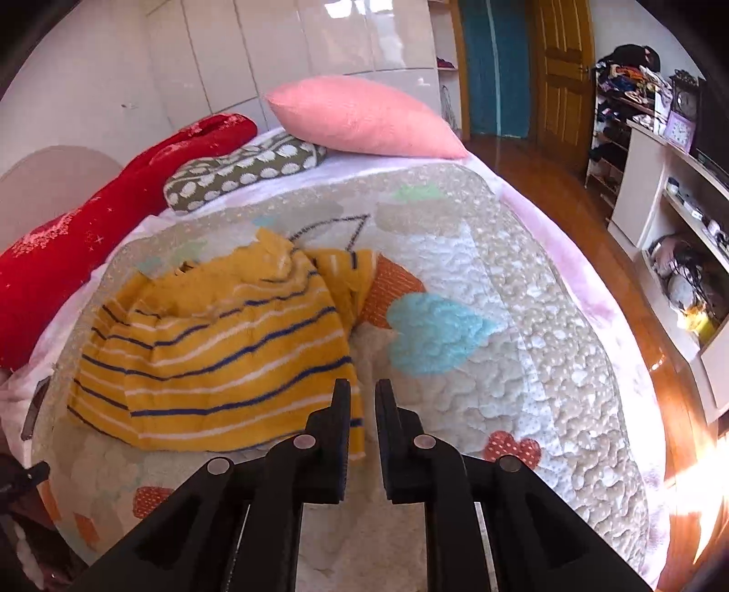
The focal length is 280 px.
Distance of point (523, 160) from the lens? Report lengths in centimetres. Tell me briefly. Maybe 178.3 cm.
So how far away from us is point (305, 349) in this picture? Report lengths in centimetres. Tell me briefly. Maybe 20.0 cm.
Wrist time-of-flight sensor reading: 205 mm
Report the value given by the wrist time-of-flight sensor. The wrist time-of-flight sensor reads 205 mm.
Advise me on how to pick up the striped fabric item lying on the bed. Pinch a raised fold of the fabric firmly between the fingers and lift it slowly so it doesn't snag.
Which has the larger depth value, point (166, 234) or point (185, 438)? Tell me briefly. Point (166, 234), I'd say.
Find the depth of the pink cushion at (359, 121). Report lengths in centimetres. Tell me briefly. Somewhere near 42.2 cm.
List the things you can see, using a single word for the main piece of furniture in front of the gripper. Bed
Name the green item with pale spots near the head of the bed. A pillow
